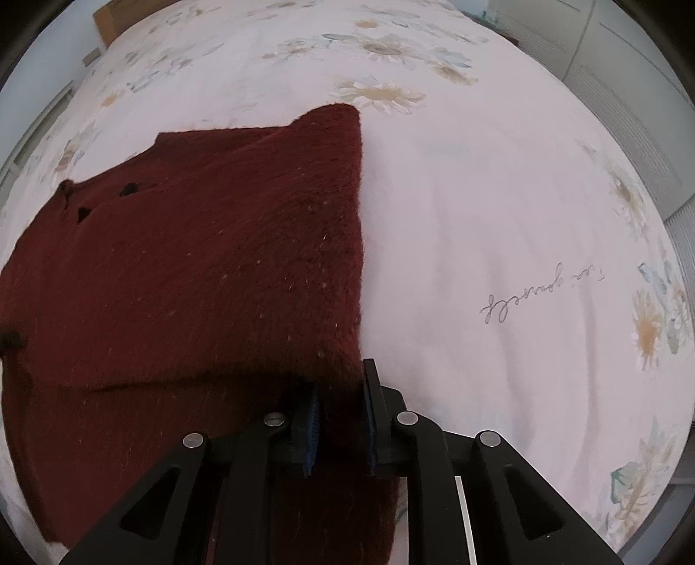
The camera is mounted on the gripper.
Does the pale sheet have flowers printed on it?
Yes, the pale sheet has flowers printed on it.
the depth at the point at (208,278) (inches)?
5.1
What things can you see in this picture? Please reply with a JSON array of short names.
["dark red cloth", "white floral sheet", "black gripper jaws"]
Okay, point (430,329) versus point (396,118): which one's closer to the camera?
point (430,329)
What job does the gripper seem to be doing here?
Handling or folding a dark red cloth
